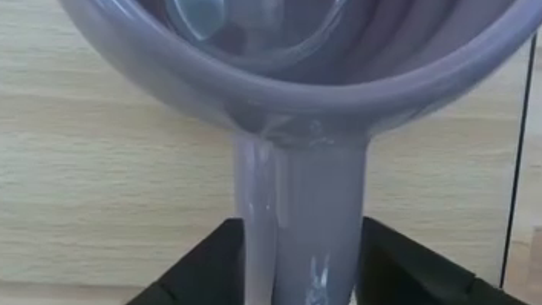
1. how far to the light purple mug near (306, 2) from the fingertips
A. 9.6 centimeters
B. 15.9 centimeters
A.
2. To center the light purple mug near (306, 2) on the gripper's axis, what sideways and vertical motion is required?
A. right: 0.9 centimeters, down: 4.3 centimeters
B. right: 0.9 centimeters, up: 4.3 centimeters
B.
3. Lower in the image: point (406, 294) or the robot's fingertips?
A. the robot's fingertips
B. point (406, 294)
B.
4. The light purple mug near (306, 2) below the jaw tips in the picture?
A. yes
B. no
B.
